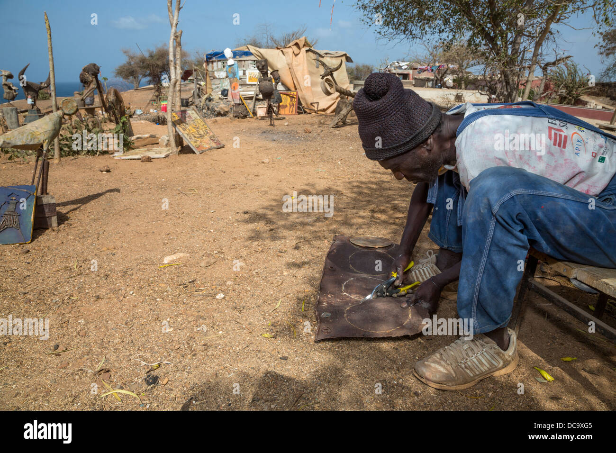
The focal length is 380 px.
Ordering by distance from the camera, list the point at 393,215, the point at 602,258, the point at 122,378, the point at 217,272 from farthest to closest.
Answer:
the point at 393,215 > the point at 217,272 > the point at 122,378 > the point at 602,258

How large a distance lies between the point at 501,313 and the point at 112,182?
5.25 metres

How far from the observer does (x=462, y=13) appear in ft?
27.6

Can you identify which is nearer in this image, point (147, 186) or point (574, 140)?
point (574, 140)

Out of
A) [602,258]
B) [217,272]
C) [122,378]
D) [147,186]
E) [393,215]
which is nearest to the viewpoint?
[602,258]

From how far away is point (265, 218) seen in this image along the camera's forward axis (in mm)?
4027

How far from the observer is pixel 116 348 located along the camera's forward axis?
2.12m

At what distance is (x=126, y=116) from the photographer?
26.9ft

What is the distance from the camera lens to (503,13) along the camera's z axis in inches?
310

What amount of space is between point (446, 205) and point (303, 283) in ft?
3.75

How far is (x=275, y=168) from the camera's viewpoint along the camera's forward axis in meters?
6.11

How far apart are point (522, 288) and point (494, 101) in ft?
30.0

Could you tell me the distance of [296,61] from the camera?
45.6 ft

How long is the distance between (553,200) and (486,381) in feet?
3.12

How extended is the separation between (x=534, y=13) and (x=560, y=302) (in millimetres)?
7410

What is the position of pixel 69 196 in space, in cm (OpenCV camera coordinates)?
(-296, -37, 471)

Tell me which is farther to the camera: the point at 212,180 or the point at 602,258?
the point at 212,180

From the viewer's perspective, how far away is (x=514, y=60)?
26.8ft

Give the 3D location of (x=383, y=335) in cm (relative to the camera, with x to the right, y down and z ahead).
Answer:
(42, 61, 213)

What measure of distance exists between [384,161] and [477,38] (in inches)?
342

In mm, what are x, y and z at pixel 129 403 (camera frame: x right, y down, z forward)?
(-835, 824, 1773)

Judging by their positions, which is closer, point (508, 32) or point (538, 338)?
point (538, 338)

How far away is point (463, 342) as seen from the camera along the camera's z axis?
6.25ft
